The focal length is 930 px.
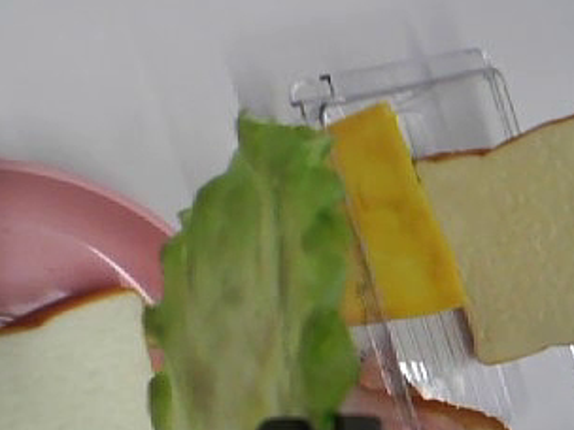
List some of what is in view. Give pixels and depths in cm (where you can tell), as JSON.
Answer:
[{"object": "lettuce", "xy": [250, 302]}, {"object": "cheese", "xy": [391, 206], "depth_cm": 33.8}]

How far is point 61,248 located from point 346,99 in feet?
0.419

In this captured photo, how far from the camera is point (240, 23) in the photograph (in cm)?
40.6

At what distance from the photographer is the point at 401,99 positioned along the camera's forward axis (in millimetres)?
448

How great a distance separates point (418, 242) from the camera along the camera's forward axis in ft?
1.093

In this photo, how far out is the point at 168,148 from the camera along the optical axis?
0.366 meters

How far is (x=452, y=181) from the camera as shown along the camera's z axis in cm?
44.2

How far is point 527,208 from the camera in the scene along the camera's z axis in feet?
1.378

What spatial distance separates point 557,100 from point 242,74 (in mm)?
253

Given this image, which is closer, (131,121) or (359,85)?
(131,121)

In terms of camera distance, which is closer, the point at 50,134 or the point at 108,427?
the point at 108,427

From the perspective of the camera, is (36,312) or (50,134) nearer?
(36,312)

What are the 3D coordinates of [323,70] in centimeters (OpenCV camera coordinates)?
(1.7, -6.7, 43.5)

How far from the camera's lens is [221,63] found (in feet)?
1.290

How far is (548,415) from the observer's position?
48.3cm

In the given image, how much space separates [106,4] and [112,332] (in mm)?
132

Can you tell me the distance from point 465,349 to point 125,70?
0.215 m

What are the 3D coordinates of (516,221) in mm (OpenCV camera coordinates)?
(105, 3, 424)
